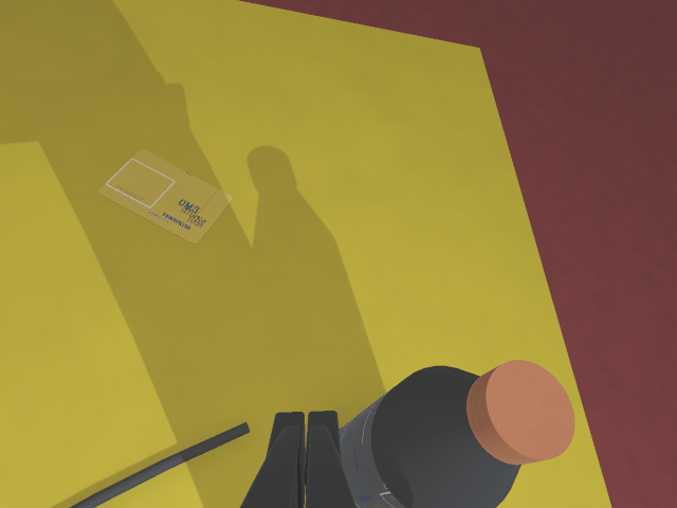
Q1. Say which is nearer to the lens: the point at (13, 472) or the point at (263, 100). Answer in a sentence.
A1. Between the point at (13, 472) and the point at (263, 100), the one closer to the camera is the point at (13, 472).

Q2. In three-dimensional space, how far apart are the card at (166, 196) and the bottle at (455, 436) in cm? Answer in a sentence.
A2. The card at (166, 196) and the bottle at (455, 436) sit about 28.9 cm from each other.

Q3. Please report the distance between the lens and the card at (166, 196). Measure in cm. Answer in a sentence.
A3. The distance from the camera to the card at (166, 196) is 36.3 cm.

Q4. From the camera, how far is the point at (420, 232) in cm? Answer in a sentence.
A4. The point at (420, 232) has a depth from the camera of 40.4 cm.

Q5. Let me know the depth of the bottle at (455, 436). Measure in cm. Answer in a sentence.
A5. The bottle at (455, 436) appears at a camera distance of 15.9 cm.

